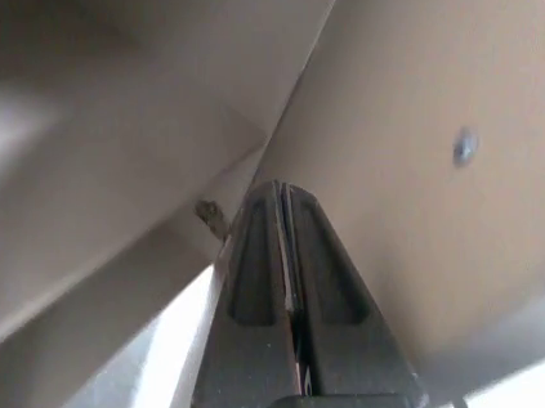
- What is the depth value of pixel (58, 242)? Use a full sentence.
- From where the picture was taken, pixel (58, 242) is about 12.6in away.
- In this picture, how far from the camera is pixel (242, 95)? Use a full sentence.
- Pixel (242, 95) sits 19.3in from the camera.
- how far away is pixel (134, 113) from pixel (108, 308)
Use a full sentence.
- Measured in 3D, the distance from pixel (108, 308) to pixel (134, 113) is 11.0in.
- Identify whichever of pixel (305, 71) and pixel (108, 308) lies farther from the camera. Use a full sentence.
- Out of pixel (305, 71) and pixel (108, 308), the one further from the camera is pixel (108, 308).
